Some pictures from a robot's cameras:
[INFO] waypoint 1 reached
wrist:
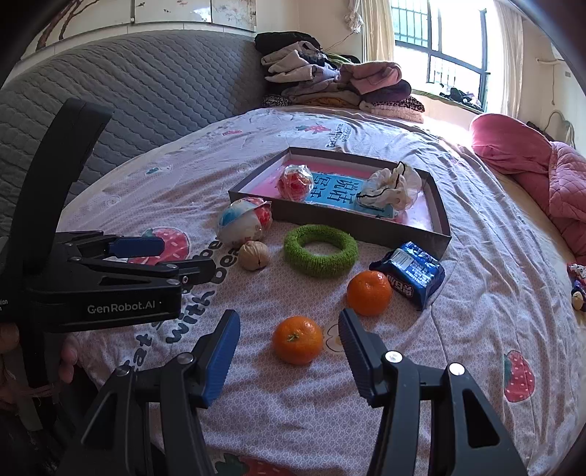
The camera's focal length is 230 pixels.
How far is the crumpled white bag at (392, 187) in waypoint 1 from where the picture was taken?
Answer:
approx. 28.4 centimetres
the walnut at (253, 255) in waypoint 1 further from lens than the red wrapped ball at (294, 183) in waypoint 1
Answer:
no
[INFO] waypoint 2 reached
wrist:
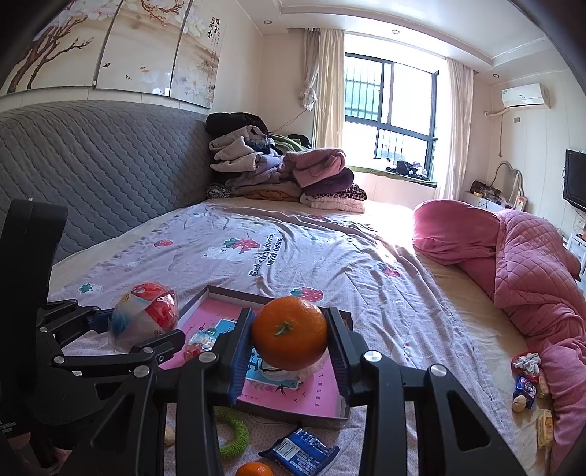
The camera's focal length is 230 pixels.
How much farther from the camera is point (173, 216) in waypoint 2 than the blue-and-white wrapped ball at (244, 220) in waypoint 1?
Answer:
64.6 centimetres
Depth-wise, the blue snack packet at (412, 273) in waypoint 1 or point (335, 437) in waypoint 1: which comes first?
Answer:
point (335, 437) in waypoint 1
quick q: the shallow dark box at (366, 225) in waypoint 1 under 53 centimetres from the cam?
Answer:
yes
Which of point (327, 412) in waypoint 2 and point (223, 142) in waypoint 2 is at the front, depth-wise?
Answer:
point (327, 412) in waypoint 2
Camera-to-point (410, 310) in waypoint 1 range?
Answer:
approx. 18.7 centimetres
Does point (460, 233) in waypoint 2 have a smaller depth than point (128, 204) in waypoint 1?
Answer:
no
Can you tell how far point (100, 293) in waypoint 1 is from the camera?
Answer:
approx. 6.6 centimetres
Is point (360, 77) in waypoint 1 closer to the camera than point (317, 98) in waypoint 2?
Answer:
yes
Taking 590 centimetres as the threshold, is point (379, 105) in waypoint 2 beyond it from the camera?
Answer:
no
